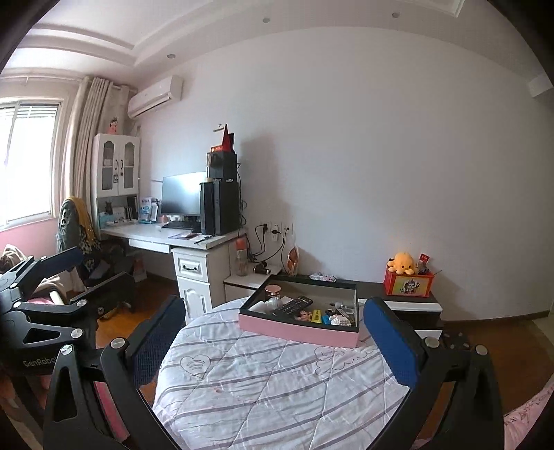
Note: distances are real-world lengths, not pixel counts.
Find the distance between the point at (371, 185) and the point at (400, 266). Tell me briefly. -> Best guess: 1.9 feet.
Find the distance between the point at (307, 212) and the point at (321, 155). Tell me briefly. -> Best guess: 1.4 feet.
Find the distance between the point at (96, 178) and the point at (430, 334). Tell me briefly. -> Best guess: 10.2 feet.
